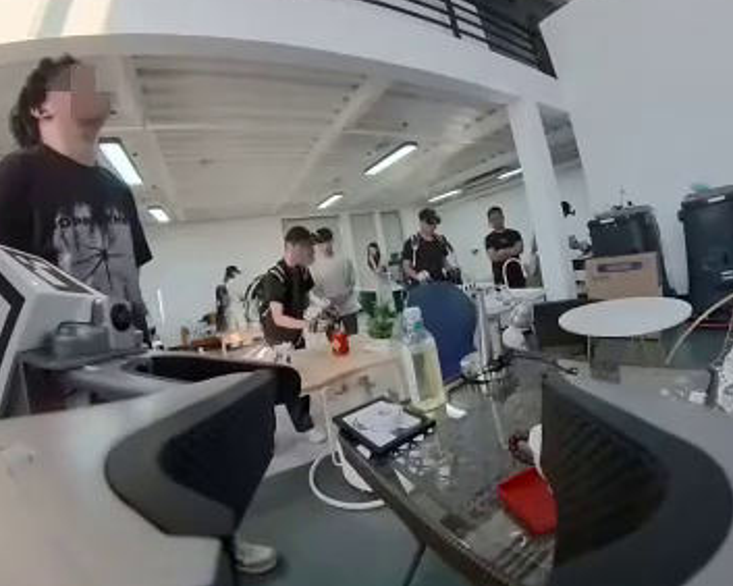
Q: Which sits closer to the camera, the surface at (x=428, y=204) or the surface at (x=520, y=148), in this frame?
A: the surface at (x=520, y=148)
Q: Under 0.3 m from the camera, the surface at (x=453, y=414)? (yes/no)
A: no
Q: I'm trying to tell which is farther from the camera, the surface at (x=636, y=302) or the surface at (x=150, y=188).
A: the surface at (x=150, y=188)
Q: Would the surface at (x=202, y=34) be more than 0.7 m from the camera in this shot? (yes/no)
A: yes
